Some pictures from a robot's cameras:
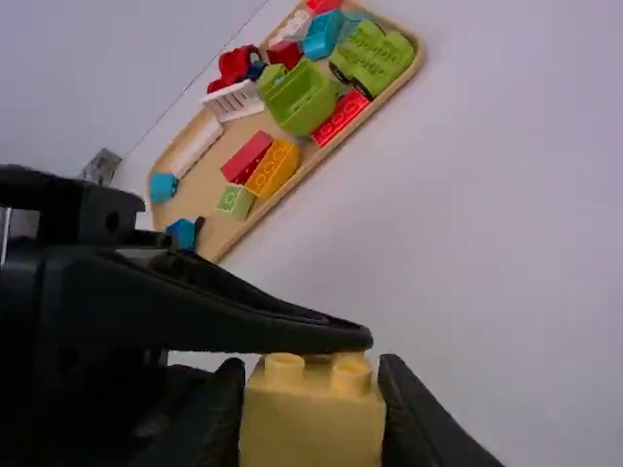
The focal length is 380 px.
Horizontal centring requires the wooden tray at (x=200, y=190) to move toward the right.
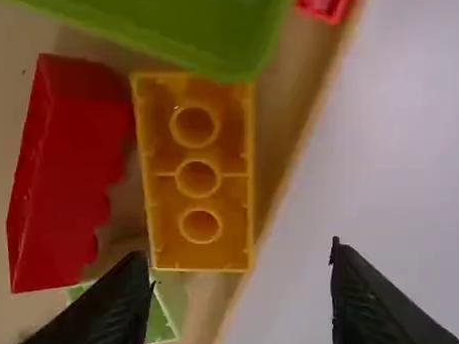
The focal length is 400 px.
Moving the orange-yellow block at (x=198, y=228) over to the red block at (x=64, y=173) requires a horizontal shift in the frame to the left.
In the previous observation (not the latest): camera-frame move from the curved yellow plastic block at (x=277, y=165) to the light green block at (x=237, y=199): 4.4 centimetres to the left, 3.4 centimetres down and 0.9 centimetres forward
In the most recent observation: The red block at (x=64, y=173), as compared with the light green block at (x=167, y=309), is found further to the left in the image.
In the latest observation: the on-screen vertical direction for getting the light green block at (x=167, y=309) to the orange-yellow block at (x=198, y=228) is up
